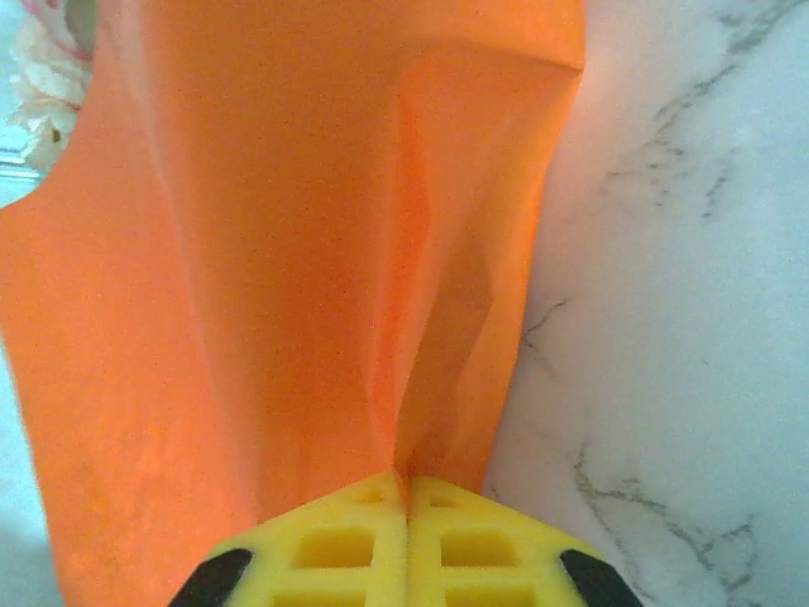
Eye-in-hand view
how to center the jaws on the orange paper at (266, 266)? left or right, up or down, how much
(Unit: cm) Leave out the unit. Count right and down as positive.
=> -4.3, -2.0
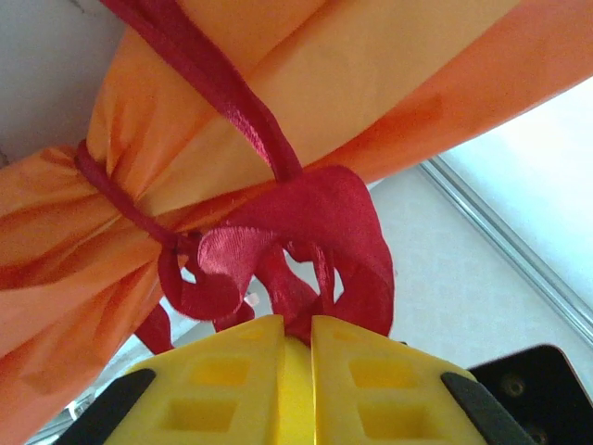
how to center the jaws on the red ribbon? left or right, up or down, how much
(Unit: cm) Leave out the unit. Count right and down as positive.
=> +0.5, -2.7
